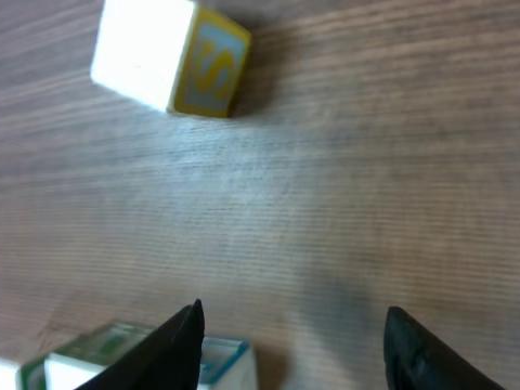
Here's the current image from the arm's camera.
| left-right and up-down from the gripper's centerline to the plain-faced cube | Left 3.2 centimetres, then up 6.8 centimetres |
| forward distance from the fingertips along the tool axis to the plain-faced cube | 2.9 centimetres |
